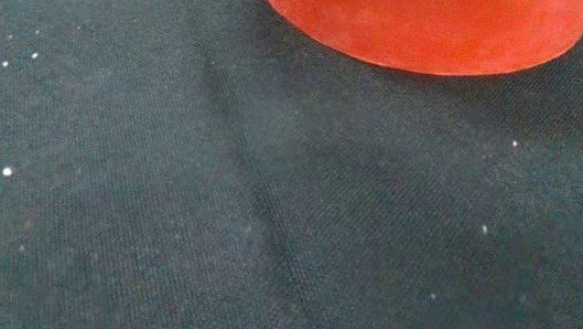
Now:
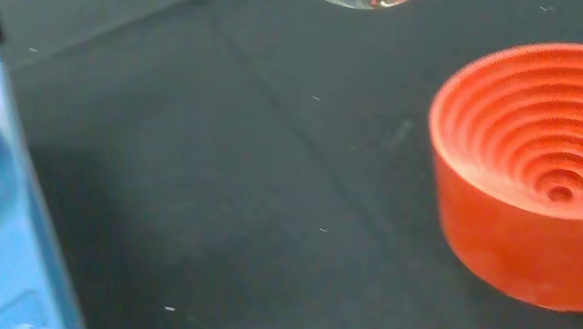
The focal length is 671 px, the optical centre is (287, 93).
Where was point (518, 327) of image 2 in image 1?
[310, 72]
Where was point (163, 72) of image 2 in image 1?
out of view
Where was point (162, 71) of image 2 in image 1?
out of view
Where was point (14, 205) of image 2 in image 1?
out of view
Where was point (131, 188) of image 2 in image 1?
out of view
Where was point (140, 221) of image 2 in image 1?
out of view
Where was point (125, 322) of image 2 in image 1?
out of view
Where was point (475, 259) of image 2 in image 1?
out of view
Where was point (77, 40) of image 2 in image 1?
out of view
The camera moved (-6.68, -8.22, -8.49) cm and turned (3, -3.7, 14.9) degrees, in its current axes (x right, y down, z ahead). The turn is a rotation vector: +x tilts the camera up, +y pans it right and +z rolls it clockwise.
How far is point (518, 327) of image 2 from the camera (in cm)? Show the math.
Match in image 1: (310, 72)
Lens distortion: small
Corrected for the turn = (310, 72) rotated by (-3, 3.7, -14.9) degrees = (351, 96)
Disparity in y = 96 - 327 = -231 px
Pixels from centre = 96 - 93 = 3 px
Depth = (focal length × move down - pixels from centre × move ahead) / disparity = (671 × (-8.22) - 3 × (-8.49)) / (-231) = (-5515.62 - (-25.47)) / (-231) = -5490.15 / (-231) = 23.8 cm
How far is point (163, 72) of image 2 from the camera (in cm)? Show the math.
Match in image 1: out of view, so can't triangulate
Depth ≈ 41.5 cm
